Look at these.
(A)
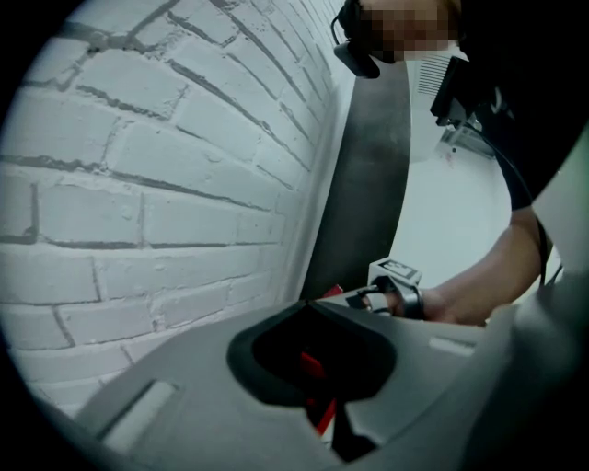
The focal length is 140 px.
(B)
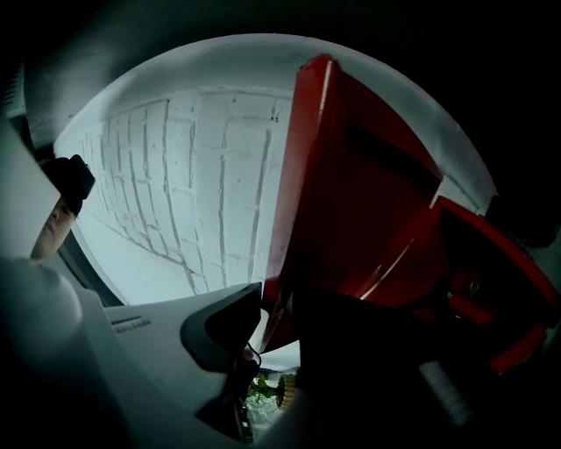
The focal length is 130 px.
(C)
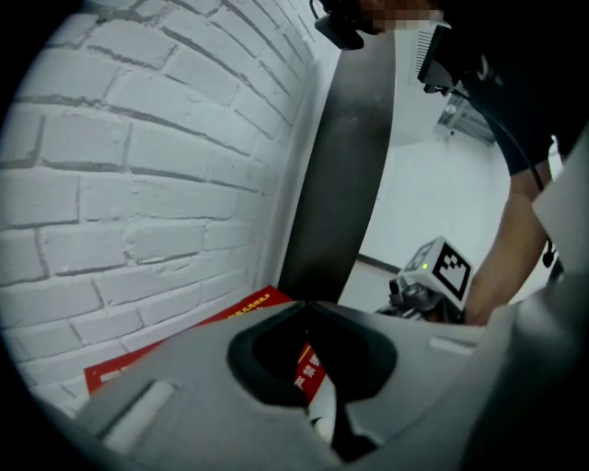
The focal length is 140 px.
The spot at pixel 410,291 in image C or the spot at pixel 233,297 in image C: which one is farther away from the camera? the spot at pixel 233,297 in image C
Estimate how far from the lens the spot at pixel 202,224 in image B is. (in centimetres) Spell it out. twenty-four centimetres
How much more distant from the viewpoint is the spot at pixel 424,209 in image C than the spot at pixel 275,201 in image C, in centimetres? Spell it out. one hundred sixty-nine centimetres
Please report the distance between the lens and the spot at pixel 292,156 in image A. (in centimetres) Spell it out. twenty-seven centimetres
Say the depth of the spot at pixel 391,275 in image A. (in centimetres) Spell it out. fifteen centimetres
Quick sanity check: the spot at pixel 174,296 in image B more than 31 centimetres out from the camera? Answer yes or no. yes
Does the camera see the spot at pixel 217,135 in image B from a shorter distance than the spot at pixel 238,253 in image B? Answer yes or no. yes
